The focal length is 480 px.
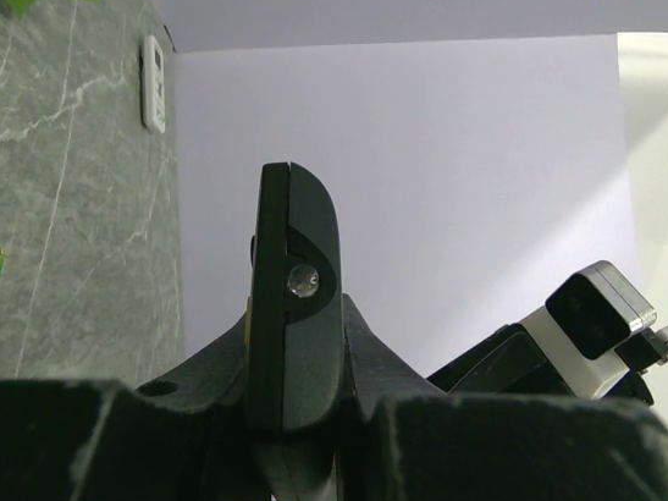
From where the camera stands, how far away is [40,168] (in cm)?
37.8

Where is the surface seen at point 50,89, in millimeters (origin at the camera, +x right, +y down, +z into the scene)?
(-243, -138, 402)

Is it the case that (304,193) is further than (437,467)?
Yes

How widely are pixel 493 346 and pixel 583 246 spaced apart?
75.3 cm

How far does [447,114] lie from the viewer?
0.918m

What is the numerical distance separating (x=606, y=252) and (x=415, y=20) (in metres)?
0.573

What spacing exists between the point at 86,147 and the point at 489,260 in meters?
0.697

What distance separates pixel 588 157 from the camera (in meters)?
0.933

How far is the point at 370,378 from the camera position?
82mm

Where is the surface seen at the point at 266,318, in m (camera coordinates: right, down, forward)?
(-0.009, 0.009, 0.067)

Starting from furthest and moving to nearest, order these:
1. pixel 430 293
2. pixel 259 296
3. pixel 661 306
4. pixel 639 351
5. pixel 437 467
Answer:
pixel 661 306, pixel 430 293, pixel 639 351, pixel 259 296, pixel 437 467

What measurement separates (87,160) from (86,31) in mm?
140

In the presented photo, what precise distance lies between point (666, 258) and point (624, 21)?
477 millimetres

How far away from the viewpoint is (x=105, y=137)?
1.698ft

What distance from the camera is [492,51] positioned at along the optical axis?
93.5 centimetres

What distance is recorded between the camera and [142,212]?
62.2 centimetres

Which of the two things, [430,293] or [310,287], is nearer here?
[310,287]

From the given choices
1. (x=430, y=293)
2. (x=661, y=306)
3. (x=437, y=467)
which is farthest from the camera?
(x=661, y=306)

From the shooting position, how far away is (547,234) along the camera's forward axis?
91.4 centimetres

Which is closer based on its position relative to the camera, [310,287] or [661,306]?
[310,287]

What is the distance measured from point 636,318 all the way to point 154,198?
0.611 metres

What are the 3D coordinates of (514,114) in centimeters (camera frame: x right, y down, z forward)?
(35.2, -26.5, 92.7)

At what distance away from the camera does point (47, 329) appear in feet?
1.211
